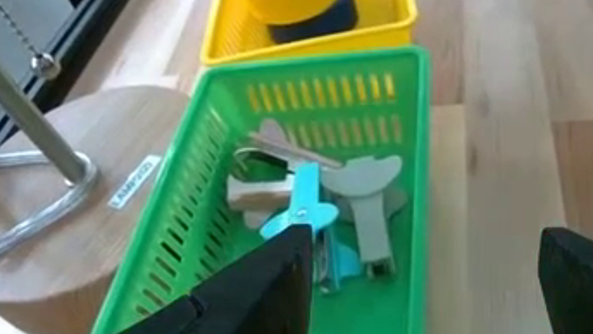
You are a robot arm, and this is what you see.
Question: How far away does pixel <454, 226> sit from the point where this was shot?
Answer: 25.3 centimeters

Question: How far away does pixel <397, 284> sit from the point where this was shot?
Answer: 24.0 centimeters

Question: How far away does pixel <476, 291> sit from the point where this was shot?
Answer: 22.9 centimeters

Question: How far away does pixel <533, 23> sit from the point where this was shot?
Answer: 33.3 centimeters

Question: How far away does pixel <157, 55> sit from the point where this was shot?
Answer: 42.1 centimeters

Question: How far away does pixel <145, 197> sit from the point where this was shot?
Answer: 27.7 centimeters

